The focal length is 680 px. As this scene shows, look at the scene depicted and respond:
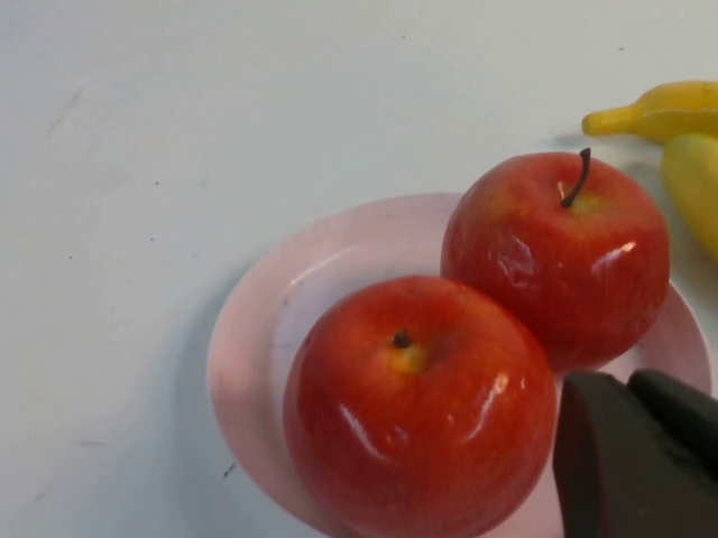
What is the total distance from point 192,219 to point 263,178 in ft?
0.159

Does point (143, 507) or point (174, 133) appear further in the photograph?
point (174, 133)

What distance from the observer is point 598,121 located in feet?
1.220

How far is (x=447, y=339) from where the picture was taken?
0.184 m

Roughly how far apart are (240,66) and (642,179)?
29.2 centimetres

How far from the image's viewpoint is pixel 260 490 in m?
0.221

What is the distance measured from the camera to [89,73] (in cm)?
51.2

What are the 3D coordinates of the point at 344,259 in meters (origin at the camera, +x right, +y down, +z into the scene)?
(-0.005, -0.009, 0.319)

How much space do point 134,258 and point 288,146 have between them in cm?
11.9

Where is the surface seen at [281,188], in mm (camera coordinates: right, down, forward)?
(-41, -50, 377)

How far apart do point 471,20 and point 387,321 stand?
39.5 cm

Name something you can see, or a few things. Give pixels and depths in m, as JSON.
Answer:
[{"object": "apples", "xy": [494, 337], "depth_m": 0.185}]

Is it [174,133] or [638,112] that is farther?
[174,133]

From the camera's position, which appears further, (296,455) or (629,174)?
(629,174)

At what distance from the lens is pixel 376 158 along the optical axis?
0.391 metres

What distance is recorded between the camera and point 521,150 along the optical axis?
38.3cm

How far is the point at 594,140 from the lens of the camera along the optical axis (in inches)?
15.11

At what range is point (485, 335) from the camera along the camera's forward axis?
7.27 inches
